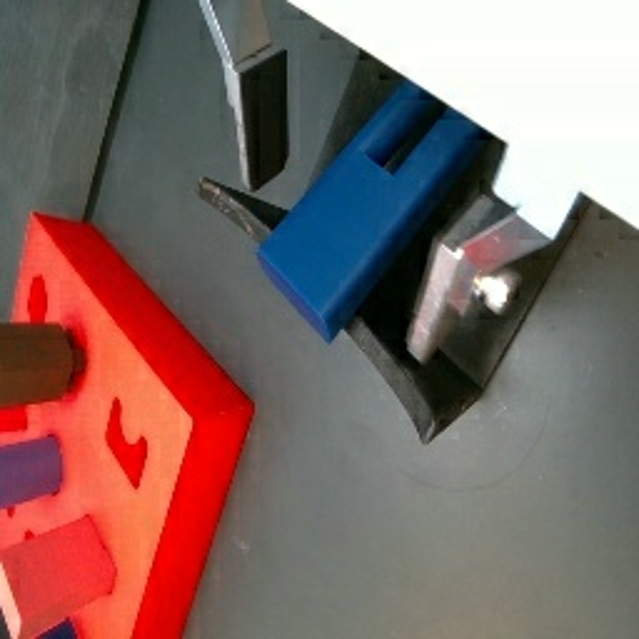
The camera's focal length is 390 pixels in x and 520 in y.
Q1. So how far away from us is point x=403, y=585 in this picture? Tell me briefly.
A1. The camera sees point x=403, y=585 at a depth of 0.193 m.

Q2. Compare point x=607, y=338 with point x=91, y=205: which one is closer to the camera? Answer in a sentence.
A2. Between point x=607, y=338 and point x=91, y=205, the one closer to the camera is point x=607, y=338.

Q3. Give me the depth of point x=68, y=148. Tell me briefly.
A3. The camera depth at point x=68, y=148 is 0.331 m.

